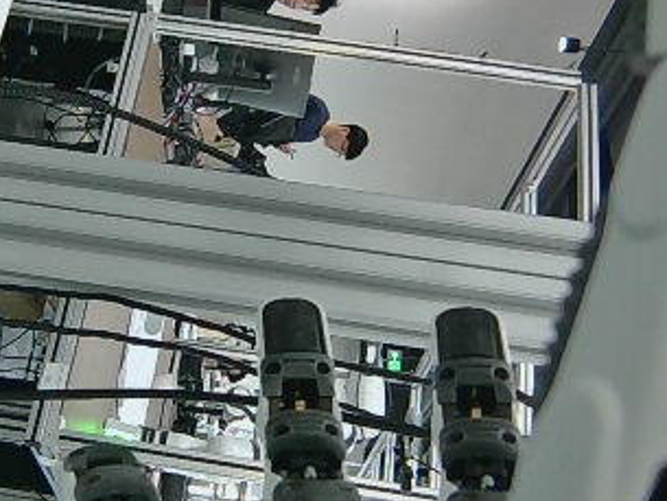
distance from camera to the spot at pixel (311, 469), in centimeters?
26.4 centimetres
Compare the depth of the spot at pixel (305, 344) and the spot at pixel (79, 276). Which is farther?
the spot at pixel (79, 276)
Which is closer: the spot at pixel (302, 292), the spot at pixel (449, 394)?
the spot at pixel (449, 394)
